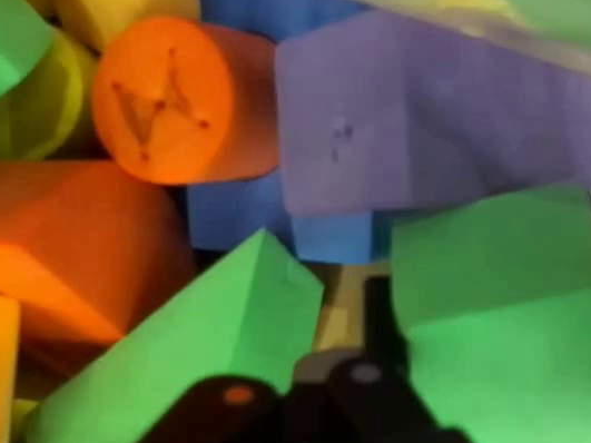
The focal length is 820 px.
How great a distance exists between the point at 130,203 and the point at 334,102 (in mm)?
66

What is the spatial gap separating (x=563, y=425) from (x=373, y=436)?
0.053m

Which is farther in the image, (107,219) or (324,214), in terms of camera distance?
(107,219)

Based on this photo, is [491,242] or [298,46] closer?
[491,242]

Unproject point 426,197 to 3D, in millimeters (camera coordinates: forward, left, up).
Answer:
(164, -27, 5)

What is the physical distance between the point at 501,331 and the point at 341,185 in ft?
0.162

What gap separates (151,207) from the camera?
217 millimetres

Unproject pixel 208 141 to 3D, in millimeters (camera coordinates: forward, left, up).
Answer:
(190, 20, 18)

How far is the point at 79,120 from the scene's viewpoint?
0.226 m

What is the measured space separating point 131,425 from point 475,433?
88 millimetres

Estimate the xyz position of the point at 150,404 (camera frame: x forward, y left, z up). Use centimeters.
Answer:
(19.4, 3.4, -4.3)

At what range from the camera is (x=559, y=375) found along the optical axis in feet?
0.451

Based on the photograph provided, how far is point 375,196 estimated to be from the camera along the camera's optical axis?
0.546 feet

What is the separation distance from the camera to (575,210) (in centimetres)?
15.6

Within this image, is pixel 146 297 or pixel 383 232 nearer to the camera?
pixel 383 232

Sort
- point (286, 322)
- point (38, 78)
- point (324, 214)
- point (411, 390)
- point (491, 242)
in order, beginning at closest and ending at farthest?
point (411, 390)
point (491, 242)
point (324, 214)
point (286, 322)
point (38, 78)

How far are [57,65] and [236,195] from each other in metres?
0.058

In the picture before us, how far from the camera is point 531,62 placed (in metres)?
0.166

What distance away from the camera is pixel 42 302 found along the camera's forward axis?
0.195 meters

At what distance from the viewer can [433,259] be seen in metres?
0.156

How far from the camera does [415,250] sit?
161 mm

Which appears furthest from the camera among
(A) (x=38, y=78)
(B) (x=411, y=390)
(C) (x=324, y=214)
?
(A) (x=38, y=78)
